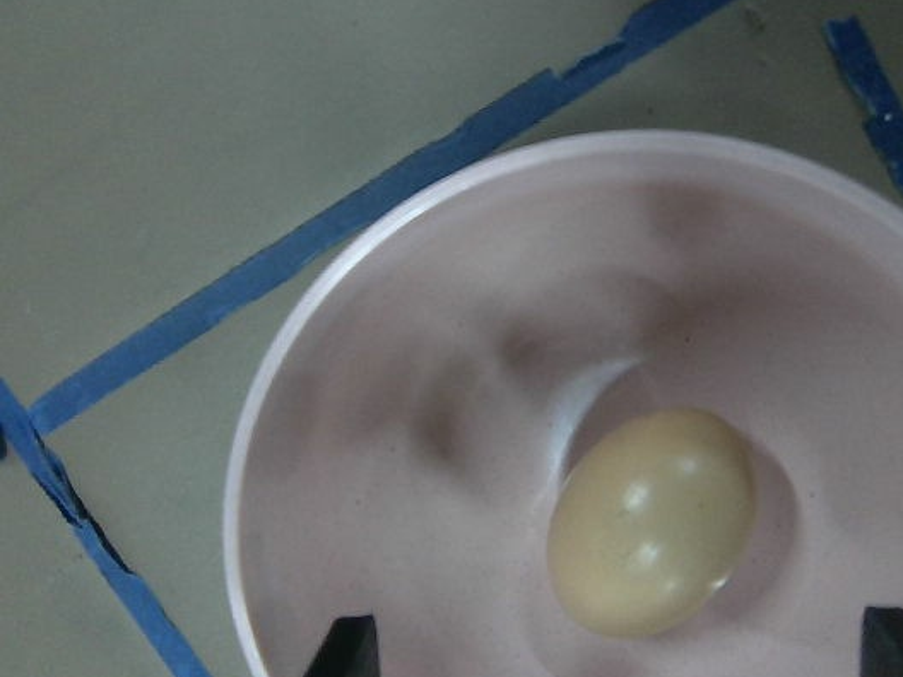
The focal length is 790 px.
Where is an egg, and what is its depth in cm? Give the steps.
Location: (655, 510)
Edges: (651, 414), (651, 633)
Apparent size = 633 - 414 = 219 px
True size ≈ 4.9 cm
Depth = focal length × true size / apparent size = 790 × 4.9 / 219 = 17.7 cm
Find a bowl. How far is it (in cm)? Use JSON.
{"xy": [575, 286], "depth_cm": 18.5}
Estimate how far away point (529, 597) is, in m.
0.203
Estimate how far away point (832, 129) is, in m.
0.190
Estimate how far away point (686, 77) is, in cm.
19.0
